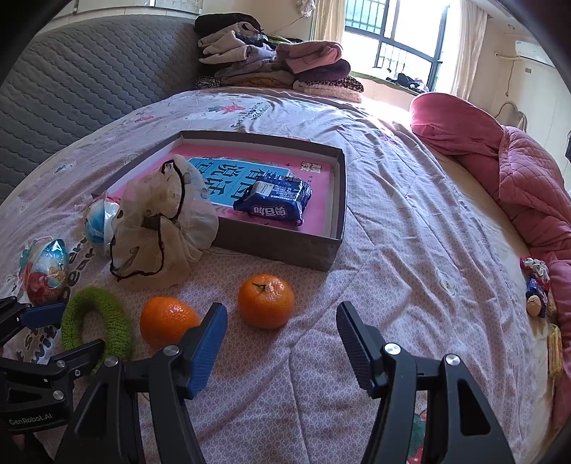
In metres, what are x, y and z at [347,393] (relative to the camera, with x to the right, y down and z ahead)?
(0.042, 0.094, 0.117)

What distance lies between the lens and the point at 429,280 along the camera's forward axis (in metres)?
0.185

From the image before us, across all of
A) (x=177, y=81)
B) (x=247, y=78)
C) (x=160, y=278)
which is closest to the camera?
(x=160, y=278)

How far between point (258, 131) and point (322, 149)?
174mm

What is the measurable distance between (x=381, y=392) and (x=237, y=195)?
0.790ft

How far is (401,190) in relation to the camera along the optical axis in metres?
0.307

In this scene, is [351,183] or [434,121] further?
[434,121]

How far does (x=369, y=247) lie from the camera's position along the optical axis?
8.36 inches

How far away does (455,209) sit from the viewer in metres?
0.282

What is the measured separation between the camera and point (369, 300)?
17.0 centimetres

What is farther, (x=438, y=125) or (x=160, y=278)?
(x=438, y=125)

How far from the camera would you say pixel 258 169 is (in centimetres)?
30.1

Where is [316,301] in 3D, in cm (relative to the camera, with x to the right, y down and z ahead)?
(2.6, 4.0, 16.8)

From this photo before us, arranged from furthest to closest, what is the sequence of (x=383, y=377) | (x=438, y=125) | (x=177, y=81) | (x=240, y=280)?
(x=177, y=81) > (x=438, y=125) > (x=240, y=280) > (x=383, y=377)

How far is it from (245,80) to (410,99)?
221.3 cm

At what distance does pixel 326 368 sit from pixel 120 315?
148mm

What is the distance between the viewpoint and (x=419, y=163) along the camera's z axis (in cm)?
41.2

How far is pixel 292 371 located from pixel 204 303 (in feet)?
0.264

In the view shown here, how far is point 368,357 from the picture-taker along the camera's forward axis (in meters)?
0.071

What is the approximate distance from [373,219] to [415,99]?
76.9 cm

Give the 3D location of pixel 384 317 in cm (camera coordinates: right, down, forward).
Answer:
(8.2, 5.5, 15.8)

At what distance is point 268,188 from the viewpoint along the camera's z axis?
0.715 feet

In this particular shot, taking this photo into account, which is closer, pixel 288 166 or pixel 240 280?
pixel 240 280
